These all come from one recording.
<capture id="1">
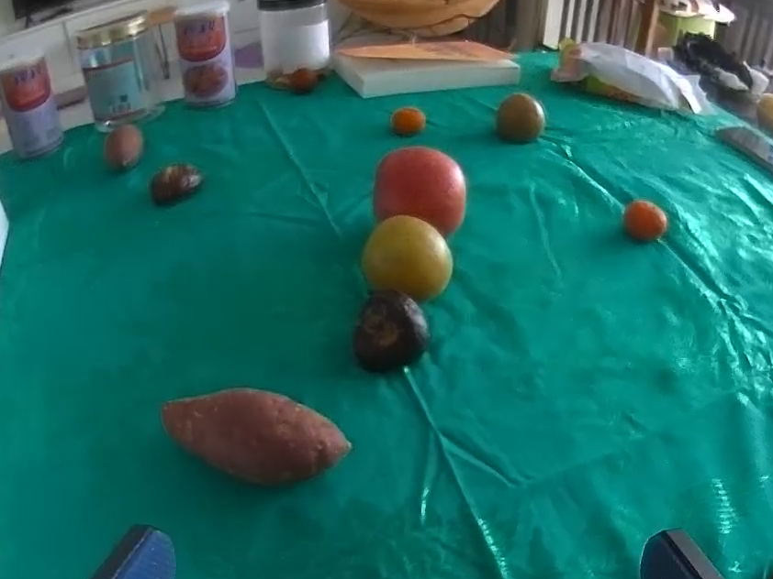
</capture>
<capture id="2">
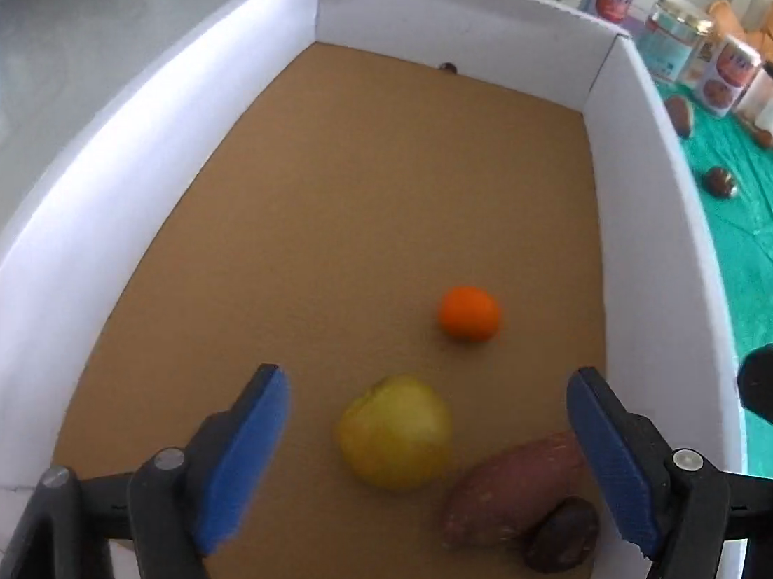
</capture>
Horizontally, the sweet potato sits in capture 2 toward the right.
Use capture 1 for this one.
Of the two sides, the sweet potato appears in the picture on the left.
